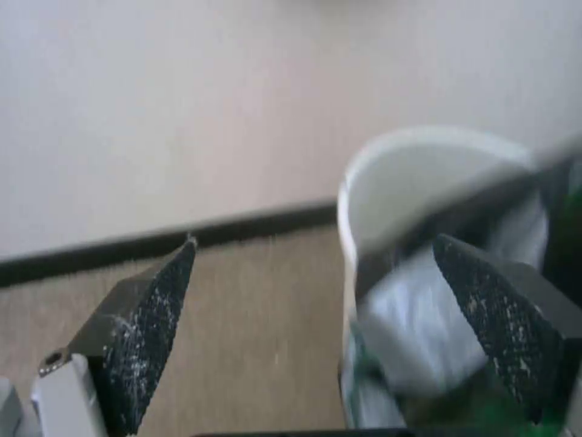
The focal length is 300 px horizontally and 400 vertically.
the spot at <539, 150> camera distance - 25.5 inches.
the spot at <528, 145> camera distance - 25.1 inches.
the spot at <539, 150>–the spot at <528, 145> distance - 1.5 inches.
